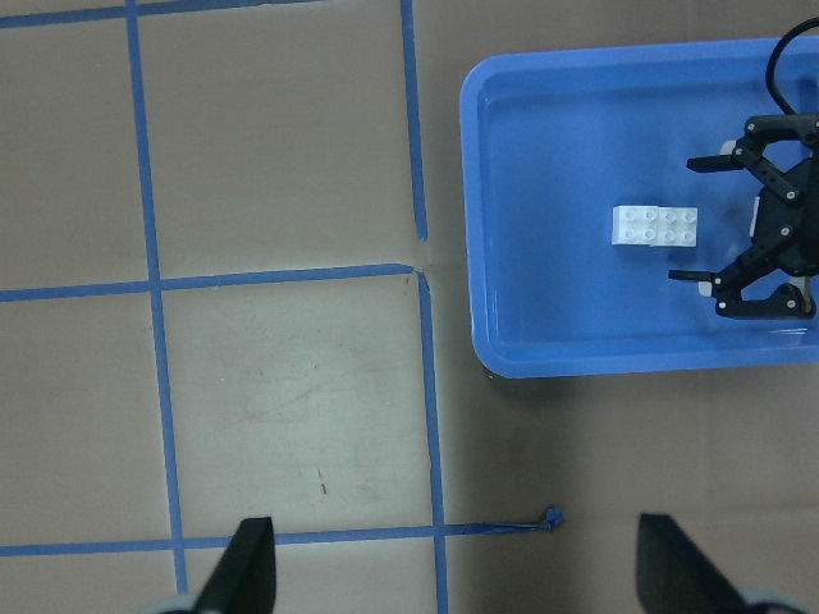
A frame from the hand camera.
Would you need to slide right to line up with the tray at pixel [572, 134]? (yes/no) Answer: Yes
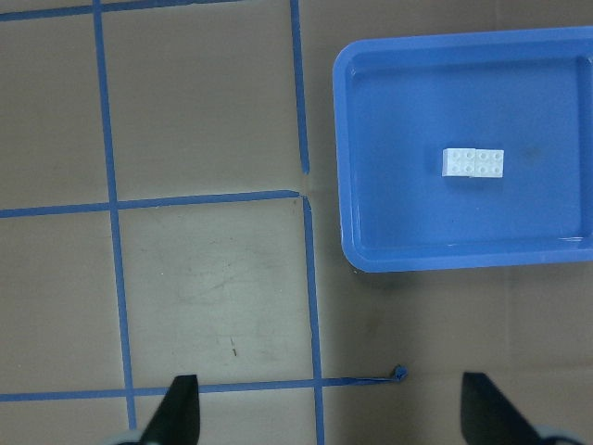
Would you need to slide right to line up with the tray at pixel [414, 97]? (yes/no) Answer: Yes
